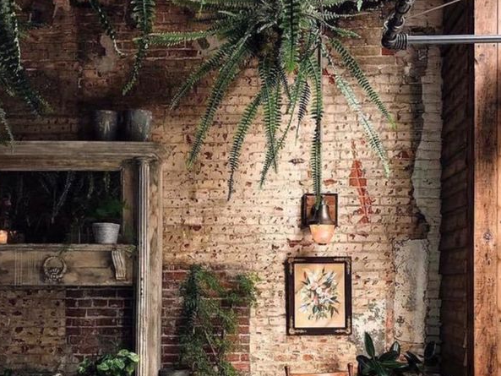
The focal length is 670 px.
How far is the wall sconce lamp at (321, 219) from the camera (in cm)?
502.0
